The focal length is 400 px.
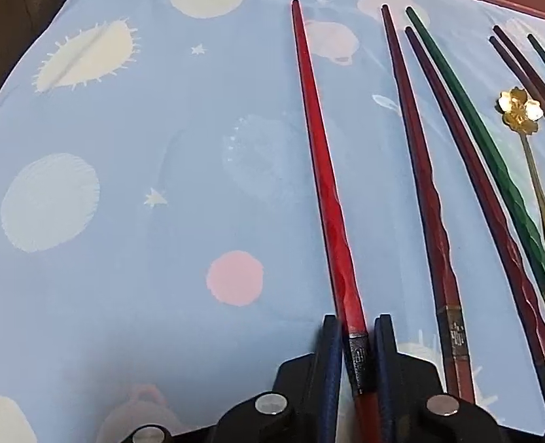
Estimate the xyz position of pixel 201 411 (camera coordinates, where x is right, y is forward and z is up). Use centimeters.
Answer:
(-2.4, 11.2, -5.7)

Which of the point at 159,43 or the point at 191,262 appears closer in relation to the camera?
the point at 191,262

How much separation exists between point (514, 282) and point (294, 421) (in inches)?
4.18

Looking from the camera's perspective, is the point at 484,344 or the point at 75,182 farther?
the point at 75,182

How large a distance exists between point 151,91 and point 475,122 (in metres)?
0.158

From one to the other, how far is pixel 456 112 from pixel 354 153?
6.0 cm

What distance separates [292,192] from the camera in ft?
0.505

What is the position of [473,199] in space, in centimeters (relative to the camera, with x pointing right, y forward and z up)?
(8.4, 15.5, 1.0)

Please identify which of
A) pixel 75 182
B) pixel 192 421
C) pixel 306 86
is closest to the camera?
pixel 192 421

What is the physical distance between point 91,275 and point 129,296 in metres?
0.018

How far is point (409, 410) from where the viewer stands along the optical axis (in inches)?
2.88

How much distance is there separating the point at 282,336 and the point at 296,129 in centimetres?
8.9

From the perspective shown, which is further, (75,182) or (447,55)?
(447,55)

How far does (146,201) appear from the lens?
0.495 feet

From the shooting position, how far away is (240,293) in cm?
13.3

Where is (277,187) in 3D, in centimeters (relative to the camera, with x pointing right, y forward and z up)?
(0.2, 15.5, 1.3)

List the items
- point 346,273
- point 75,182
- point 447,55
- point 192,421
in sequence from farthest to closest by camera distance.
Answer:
point 447,55 → point 75,182 → point 346,273 → point 192,421

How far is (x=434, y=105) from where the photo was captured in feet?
0.602

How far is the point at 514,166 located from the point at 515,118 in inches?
1.31

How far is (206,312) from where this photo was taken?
0.129 meters

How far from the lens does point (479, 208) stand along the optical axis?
0.500 ft

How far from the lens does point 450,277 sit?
0.434 ft

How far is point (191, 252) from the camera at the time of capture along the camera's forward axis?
0.460 ft
